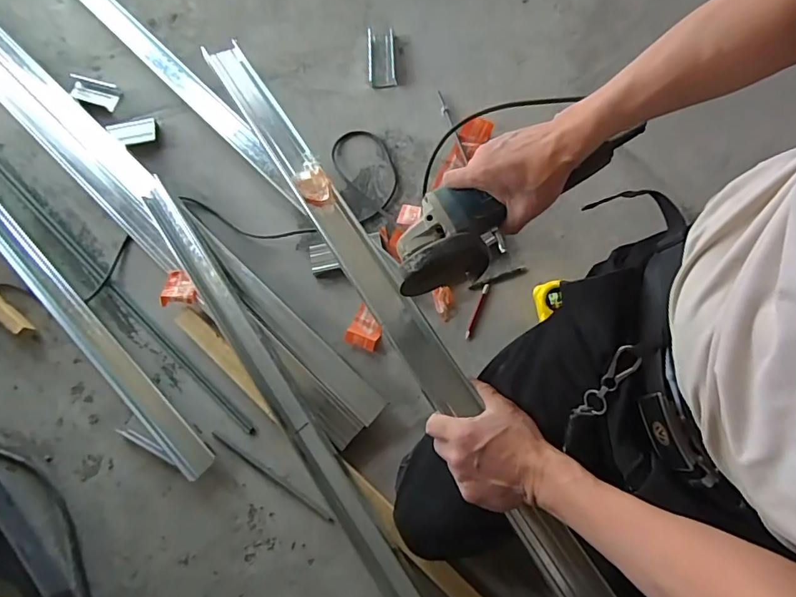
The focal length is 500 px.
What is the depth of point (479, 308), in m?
0.801
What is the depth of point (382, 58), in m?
0.920
